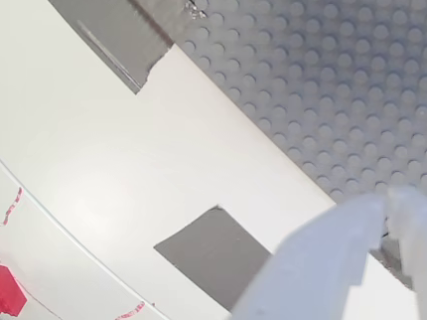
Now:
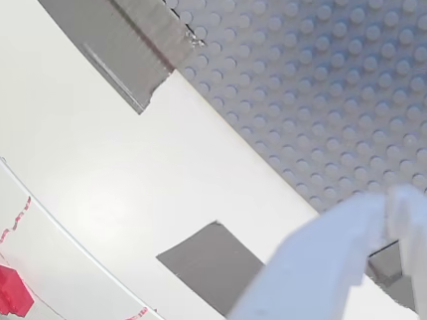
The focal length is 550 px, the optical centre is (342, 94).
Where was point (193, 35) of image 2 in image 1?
[193, 6]
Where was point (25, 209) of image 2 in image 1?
[16, 201]
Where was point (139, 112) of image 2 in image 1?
[135, 92]
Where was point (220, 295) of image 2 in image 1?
[224, 287]
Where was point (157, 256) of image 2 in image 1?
[155, 247]
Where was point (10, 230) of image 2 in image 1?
[1, 224]
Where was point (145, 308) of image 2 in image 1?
[142, 302]
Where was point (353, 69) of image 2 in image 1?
[362, 38]
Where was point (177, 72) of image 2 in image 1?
[176, 46]
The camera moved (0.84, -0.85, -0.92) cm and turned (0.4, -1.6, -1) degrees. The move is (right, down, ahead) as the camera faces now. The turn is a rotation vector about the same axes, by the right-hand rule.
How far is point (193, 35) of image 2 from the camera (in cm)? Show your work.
In image 1: (193, 6)
Lens distortion: too large to triangulate
Depth by eye: about 19.5 cm
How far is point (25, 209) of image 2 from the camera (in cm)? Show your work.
In image 1: (16, 201)
Lens distortion: too large to triangulate
Depth by eye: about 25.6 cm
